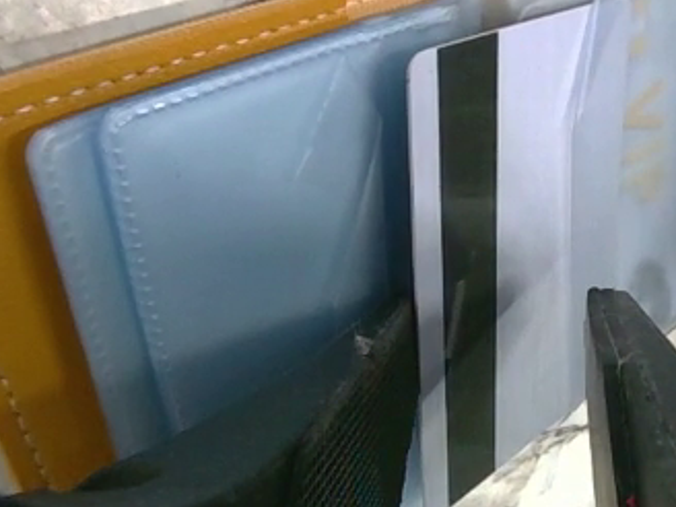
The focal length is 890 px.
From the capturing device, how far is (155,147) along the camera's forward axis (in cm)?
11.1

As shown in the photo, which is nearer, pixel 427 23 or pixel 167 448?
pixel 167 448

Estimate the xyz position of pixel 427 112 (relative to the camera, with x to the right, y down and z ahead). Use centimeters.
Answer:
(1.3, -2.0, 12.7)

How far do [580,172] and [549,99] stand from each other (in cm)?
1.9

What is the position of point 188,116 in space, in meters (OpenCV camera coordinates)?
(-0.017, -0.016, 0.112)

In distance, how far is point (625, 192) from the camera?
0.169 meters

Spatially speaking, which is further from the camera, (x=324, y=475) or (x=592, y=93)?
(x=592, y=93)

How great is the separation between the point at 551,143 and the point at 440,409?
0.049m

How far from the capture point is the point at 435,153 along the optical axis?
0.431 ft

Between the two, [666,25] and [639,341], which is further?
[666,25]

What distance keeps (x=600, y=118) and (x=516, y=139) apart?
0.023 meters

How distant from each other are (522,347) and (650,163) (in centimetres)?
4.6

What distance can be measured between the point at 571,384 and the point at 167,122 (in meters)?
0.105

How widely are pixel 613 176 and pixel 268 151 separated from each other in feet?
0.244

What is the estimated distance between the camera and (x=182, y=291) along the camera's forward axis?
0.394ft

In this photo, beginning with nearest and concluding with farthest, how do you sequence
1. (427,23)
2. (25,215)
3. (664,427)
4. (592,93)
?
(664,427) → (25,215) → (427,23) → (592,93)

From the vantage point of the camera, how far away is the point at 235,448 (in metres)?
0.086

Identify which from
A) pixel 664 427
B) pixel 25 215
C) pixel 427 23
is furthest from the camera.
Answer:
pixel 427 23

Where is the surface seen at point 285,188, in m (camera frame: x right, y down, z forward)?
(-0.006, -0.009, 0.125)

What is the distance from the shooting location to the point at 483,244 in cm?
14.5

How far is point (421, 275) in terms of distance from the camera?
0.138 metres

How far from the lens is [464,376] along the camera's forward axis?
15.5cm

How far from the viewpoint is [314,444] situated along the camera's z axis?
0.087m
